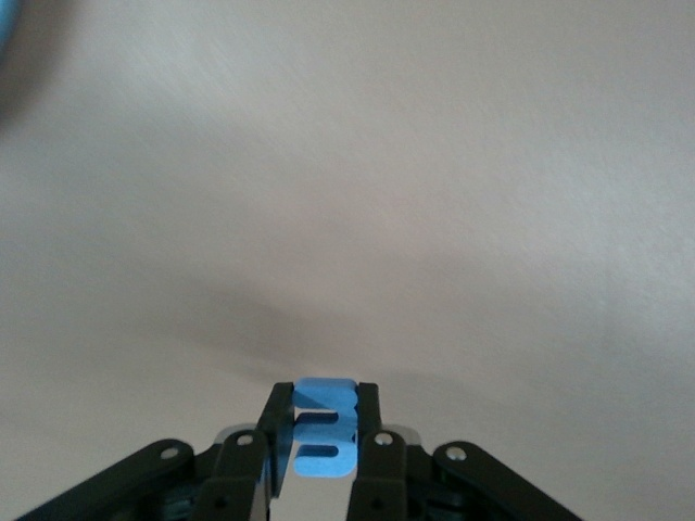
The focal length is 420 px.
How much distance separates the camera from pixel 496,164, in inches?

Approx. 7.6 in

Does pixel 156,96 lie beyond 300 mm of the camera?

Nope

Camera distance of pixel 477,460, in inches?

Approx. 4.2 in

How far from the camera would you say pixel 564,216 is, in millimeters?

Approx. 194 mm

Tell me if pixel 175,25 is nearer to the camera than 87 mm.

Nope

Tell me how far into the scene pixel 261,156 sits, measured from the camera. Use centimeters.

Approx. 19.9 cm

